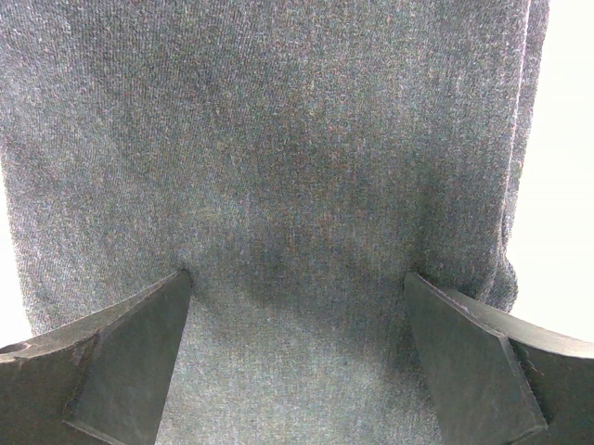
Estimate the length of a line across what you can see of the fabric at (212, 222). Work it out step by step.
Real size ≈ 18.8 cm
Endpoints: (11, 222), (510, 222)
Size in pixels = 510 - 11 = 499 px
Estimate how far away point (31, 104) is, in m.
0.125
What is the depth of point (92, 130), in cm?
12.8
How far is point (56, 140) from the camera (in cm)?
12.9
